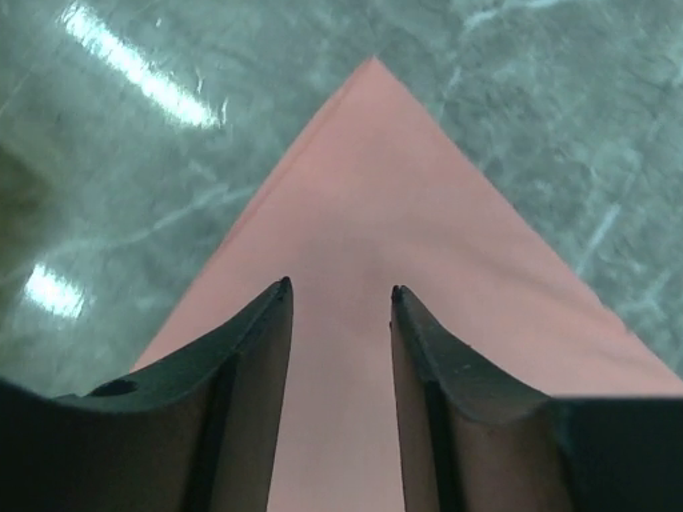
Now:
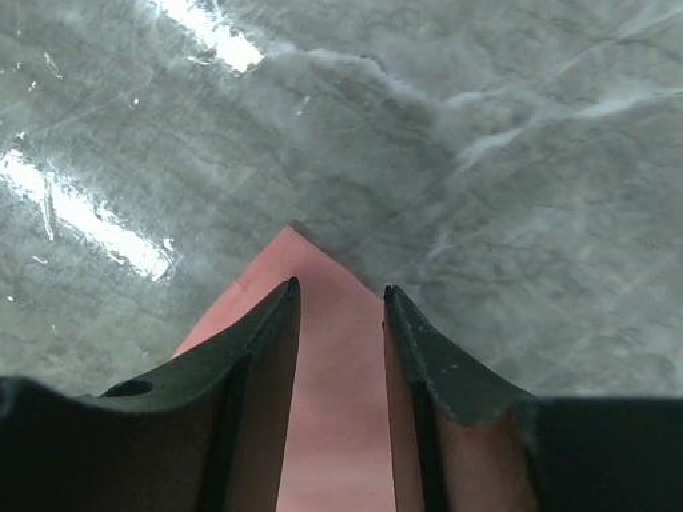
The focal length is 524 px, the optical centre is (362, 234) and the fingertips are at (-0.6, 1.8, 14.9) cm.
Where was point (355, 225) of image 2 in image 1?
[408, 60]
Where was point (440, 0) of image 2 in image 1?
out of view
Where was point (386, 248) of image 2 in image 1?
[425, 77]
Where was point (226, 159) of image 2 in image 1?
[335, 11]
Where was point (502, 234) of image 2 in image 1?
[490, 73]
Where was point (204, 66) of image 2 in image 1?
out of view
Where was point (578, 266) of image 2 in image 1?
[533, 98]
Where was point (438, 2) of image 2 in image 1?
out of view
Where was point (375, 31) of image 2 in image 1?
out of view
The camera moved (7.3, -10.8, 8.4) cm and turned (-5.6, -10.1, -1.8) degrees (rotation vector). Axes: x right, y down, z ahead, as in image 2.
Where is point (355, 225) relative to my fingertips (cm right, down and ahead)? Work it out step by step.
In image 1: (408, 60)
Lens distortion: small
Corrected for the turn = (408, 60) rotated by (5.6, 10.1, 1.8) degrees = (514, -3)
Disparity in y = -3 − 225 = -228 px
Pixels from centre = -3 − 234 = -237 px
Depth = (focal length × move down − pixels from centre × move ahead) / disparity = (524 × (-10.8) − (-237) × 8.4) / (-228) = (-5659.2 − (-1990.8)) / (-228) = -3668.4 / (-228) = 16.1 cm
Right of the camera = (x − centre x) × depth / focal length = (355 − 362) × 16.1 / 524 = -0.2 cm
Down from the camera = (y − centre y) × depth / focal length = (225 − 234) × 16.1 / 524 = -0.3 cm
Offset = (right, down, depth) − fingertips = (-0.2, -0.3, 16.1) − (-0.6, 1.8, 14.9) = (0.4, -2.1, 1.2) cm
Between the fingers? no
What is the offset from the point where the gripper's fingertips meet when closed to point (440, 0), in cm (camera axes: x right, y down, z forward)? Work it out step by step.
In image 1: out of view, so can't triangulate
Depth ≈ 14.6 cm
Right of the camera = (x − centre x) × depth / focal length = (440 − 362) × 14.6 / 524 = 2.2 cm
Down from the camera = (y − centre y) × depth / focal length = (0 − 234) × 14.6 / 524 = -6.5 cm
Offset = (right, down, depth) − fingertips = (2.2, -6.5, 14.6) − (-0.6, 1.8, 14.9) = (2.8, -8.3, -0.3) cm
Between the fingers? no
